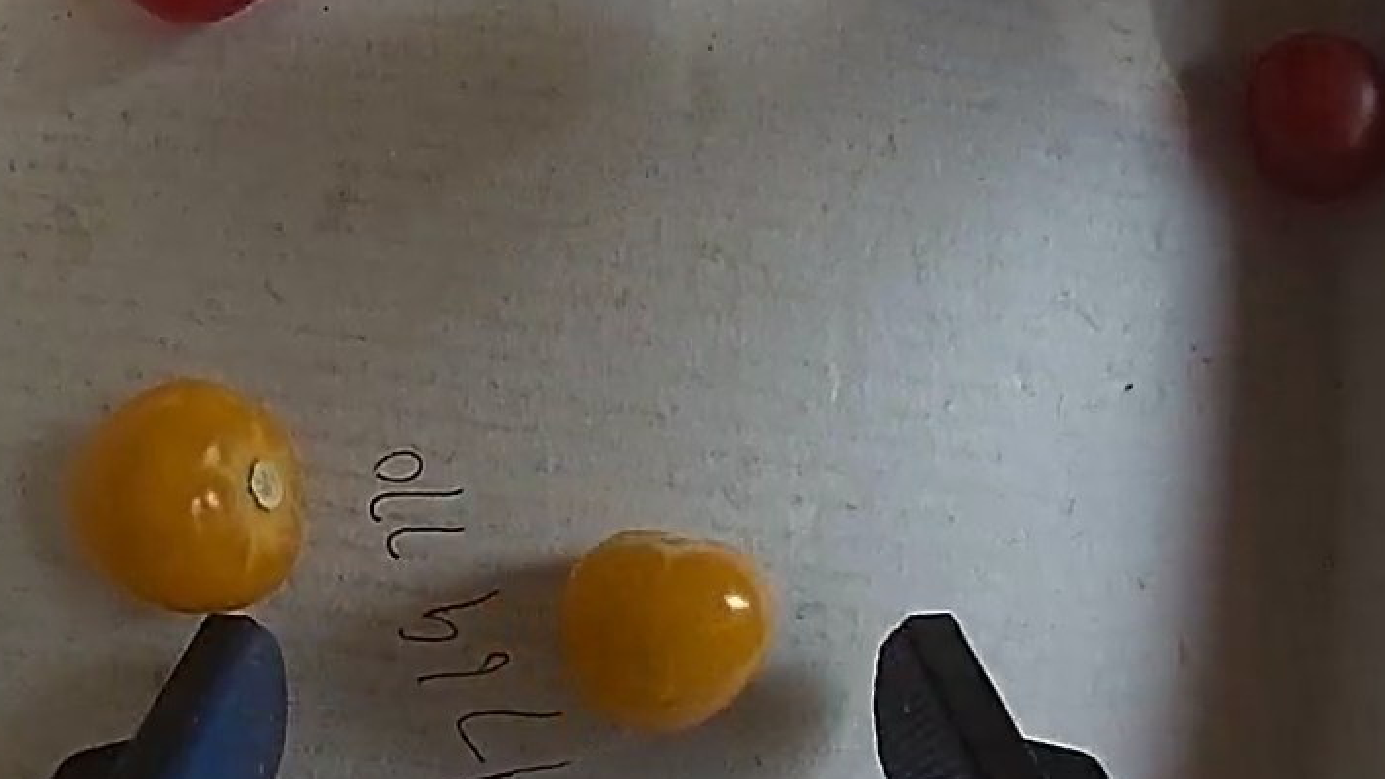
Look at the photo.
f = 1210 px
Taking the red tomato @ (1317, 110) as reference, the yellow tomato @ (662, 629) appears on the left side in the photo.
Sliding the red tomato @ (1317, 110) over to the yellow tomato @ (662, 629) would move it in the image in this vertical direction: down.
